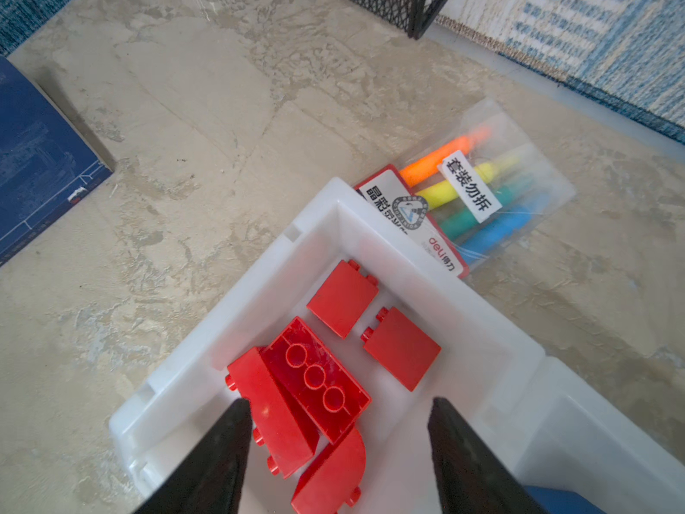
Which is closest to the camera between the point at <598, 245> and the point at <428, 396>? The point at <428, 396>.
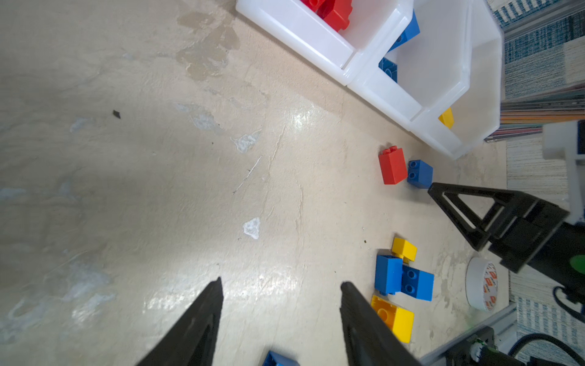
Which is closest to the camera between the point at <266, 87> and the point at <203, 76>? The point at <203, 76>.
